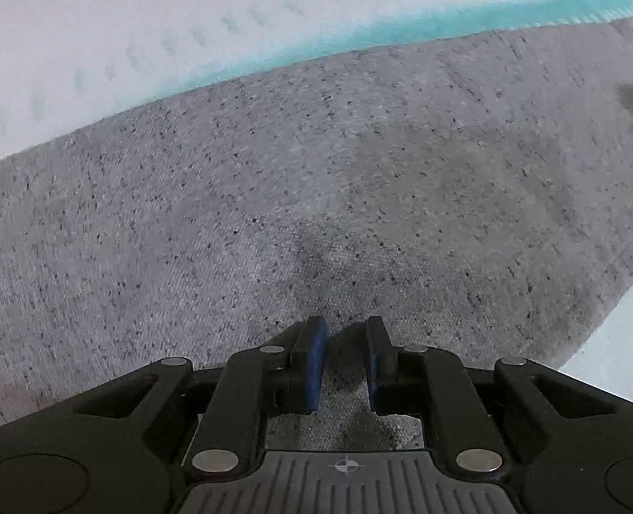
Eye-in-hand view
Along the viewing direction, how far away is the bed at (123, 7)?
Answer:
about 22.8 cm
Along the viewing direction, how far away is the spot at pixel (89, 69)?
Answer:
about 20.4 cm
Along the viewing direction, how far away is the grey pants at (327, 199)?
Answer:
about 16.9 cm
